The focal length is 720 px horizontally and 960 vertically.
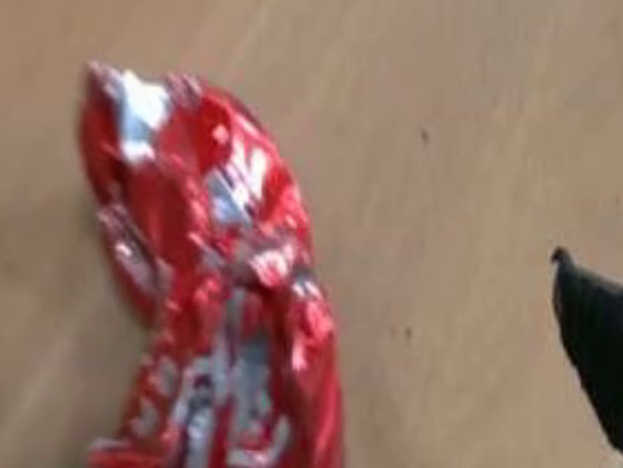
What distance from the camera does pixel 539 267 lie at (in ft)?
0.85

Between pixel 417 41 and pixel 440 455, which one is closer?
pixel 440 455

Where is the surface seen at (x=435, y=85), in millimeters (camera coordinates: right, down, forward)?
(45, -42, 291)

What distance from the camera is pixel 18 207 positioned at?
235 mm

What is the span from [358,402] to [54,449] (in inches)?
3.60

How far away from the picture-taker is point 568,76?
0.995ft

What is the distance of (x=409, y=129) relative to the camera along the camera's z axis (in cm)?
27.8

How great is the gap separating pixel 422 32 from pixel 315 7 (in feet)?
0.14

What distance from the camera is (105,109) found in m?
0.18

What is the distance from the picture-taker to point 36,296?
221mm

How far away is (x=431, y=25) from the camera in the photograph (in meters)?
0.31

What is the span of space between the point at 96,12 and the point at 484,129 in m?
0.15

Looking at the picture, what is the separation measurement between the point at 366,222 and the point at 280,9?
8.5 centimetres

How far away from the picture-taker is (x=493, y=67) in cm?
29.9

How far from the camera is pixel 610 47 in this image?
0.31 meters

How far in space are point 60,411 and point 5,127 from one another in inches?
3.59

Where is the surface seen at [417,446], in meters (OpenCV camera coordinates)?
(0.030, 0.047, 0.220)

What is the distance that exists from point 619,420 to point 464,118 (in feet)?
0.58

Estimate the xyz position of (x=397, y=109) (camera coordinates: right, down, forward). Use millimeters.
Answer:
(30, -35, 282)
